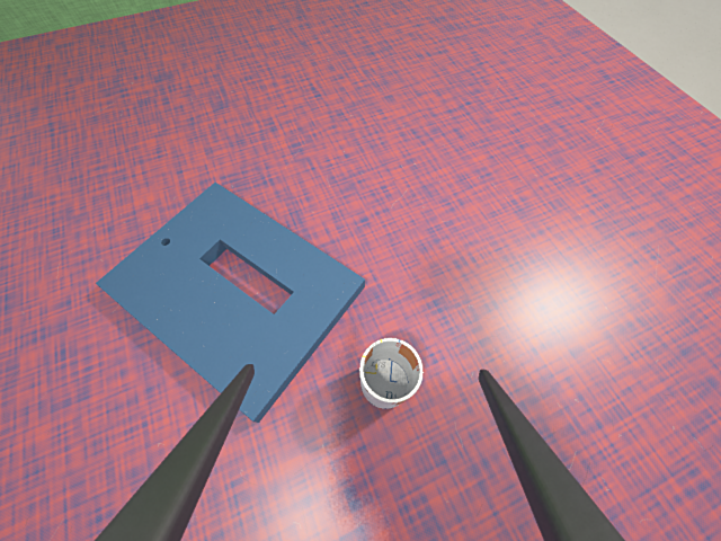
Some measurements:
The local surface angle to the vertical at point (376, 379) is 90°.
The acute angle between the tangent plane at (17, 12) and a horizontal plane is 90°.
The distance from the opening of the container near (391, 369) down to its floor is 5.5 cm.
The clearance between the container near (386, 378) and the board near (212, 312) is 4.1 cm.
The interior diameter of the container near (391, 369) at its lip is 3.6 cm.
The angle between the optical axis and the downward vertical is 27°.
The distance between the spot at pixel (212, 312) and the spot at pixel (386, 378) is 15.0 cm.
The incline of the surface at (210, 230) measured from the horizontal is 0°.
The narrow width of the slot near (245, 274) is 2.5 cm.
